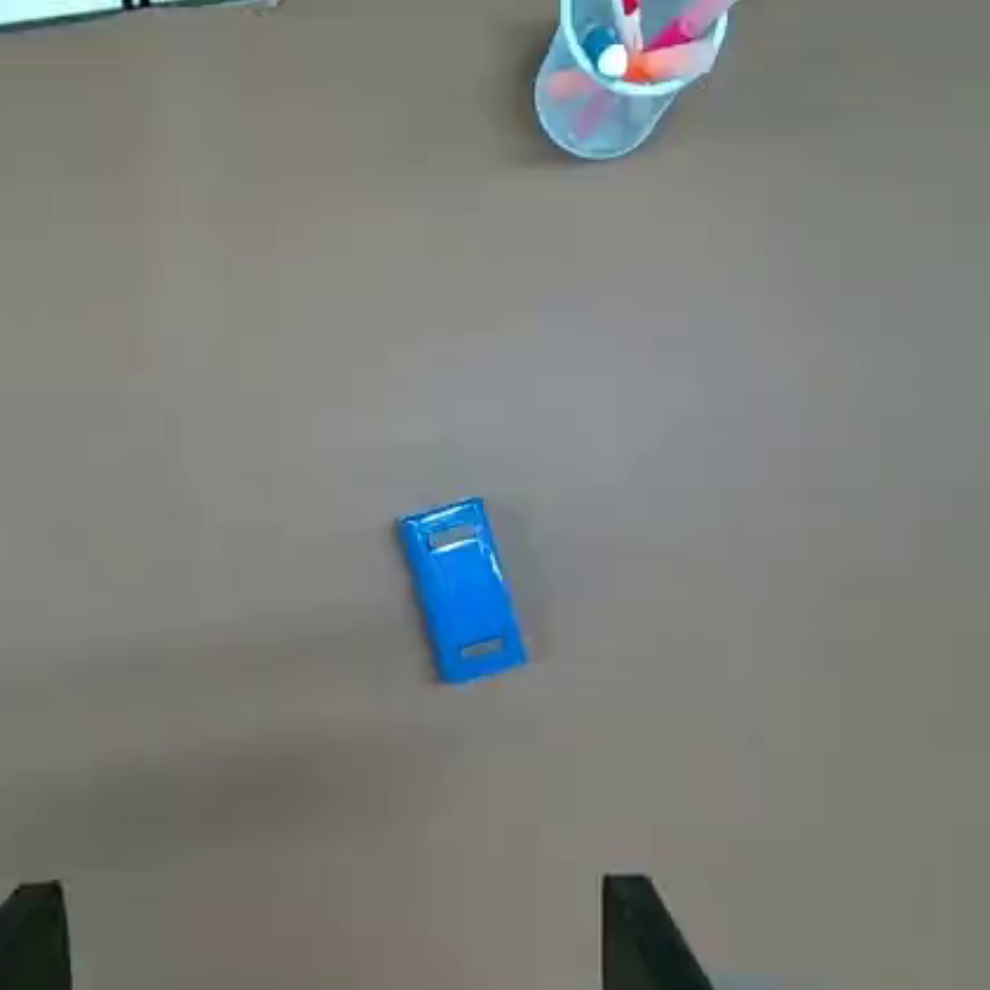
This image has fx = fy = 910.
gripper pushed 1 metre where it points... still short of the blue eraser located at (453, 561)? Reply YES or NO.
NO.
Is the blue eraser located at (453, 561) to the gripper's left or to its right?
Right.
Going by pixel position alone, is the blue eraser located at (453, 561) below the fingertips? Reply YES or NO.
NO.
